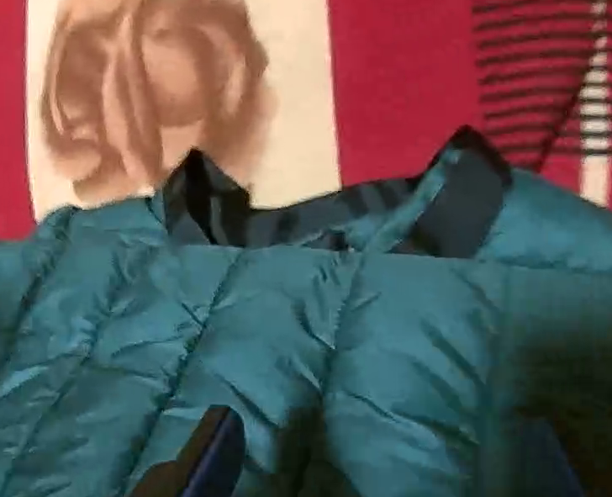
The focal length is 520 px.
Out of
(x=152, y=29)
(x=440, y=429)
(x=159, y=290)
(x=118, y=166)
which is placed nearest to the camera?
(x=440, y=429)

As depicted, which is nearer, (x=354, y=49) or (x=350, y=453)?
(x=350, y=453)

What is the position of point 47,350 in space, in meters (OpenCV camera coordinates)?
(-0.115, 0.042, 0.203)

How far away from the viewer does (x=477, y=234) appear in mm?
195

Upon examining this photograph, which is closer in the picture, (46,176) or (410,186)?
(410,186)

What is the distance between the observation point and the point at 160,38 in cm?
27.7

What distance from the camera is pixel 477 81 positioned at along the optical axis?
212 millimetres

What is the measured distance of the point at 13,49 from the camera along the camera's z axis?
1.161ft

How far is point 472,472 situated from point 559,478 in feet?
0.143

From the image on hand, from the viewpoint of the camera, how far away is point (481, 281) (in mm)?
162

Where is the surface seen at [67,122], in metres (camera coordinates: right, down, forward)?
(-0.168, -0.088, 0.326)

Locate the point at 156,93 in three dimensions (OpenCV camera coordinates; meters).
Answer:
(-0.090, -0.091, 0.287)

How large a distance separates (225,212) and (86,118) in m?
0.144

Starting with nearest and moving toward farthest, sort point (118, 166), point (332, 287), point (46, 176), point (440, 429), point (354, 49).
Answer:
point (440, 429), point (332, 287), point (354, 49), point (118, 166), point (46, 176)

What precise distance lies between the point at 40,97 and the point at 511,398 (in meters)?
0.365

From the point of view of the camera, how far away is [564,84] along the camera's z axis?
196mm

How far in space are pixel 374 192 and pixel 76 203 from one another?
8.54 inches

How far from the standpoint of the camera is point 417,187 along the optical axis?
0.730ft

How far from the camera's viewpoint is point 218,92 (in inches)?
10.62

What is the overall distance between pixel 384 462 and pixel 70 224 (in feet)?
0.826

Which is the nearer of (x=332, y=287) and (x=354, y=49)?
(x=332, y=287)

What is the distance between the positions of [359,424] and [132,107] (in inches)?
9.50

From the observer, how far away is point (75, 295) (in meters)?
0.223
